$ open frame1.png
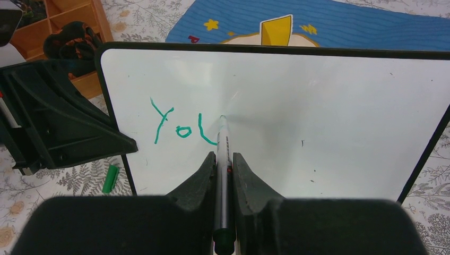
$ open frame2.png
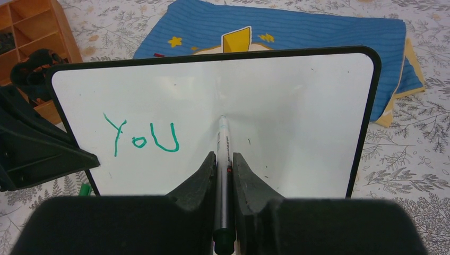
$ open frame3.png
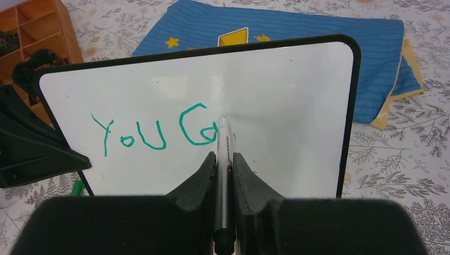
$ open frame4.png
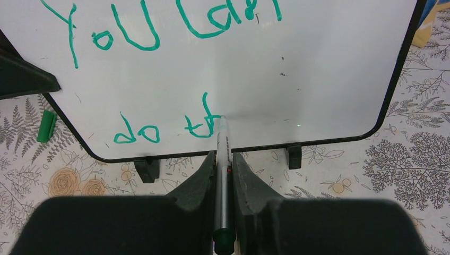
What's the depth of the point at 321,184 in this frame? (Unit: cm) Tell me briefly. 24.7cm or so.
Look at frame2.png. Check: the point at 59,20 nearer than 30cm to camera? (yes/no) no
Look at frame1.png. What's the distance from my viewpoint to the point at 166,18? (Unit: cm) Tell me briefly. Close to 47.0cm.
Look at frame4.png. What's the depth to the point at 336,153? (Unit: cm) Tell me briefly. It's roughly 25.4cm from the lens.
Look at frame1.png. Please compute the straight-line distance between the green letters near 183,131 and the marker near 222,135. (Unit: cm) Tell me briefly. About 6.3cm, straight-line.
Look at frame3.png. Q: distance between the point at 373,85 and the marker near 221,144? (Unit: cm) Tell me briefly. ~29.3cm
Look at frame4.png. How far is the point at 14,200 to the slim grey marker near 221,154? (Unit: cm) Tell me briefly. Approximately 29.6cm.
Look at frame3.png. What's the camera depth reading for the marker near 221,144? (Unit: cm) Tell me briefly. Approximately 16.8cm.
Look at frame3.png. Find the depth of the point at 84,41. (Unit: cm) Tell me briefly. About 52.0cm.
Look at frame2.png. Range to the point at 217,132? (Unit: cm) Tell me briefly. Close to 22.6cm.
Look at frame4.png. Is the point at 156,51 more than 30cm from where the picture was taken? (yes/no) no
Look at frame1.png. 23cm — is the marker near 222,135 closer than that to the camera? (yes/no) yes
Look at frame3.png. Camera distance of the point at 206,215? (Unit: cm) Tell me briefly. Approximately 7.2cm.
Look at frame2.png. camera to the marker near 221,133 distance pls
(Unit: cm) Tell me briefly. Its depth is about 18.7cm.
